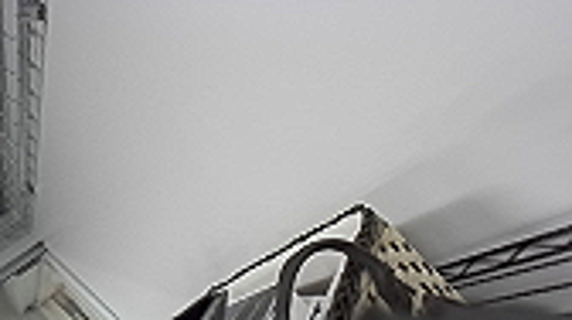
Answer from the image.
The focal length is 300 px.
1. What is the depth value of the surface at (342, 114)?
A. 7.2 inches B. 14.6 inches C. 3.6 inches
B.
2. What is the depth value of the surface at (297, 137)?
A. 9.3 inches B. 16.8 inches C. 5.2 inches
B.
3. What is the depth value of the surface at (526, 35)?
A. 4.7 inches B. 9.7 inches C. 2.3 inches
B.
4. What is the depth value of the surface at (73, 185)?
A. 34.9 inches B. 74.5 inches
A.
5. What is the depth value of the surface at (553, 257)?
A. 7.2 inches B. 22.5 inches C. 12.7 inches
C.
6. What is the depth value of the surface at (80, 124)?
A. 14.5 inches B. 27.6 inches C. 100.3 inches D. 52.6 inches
B.
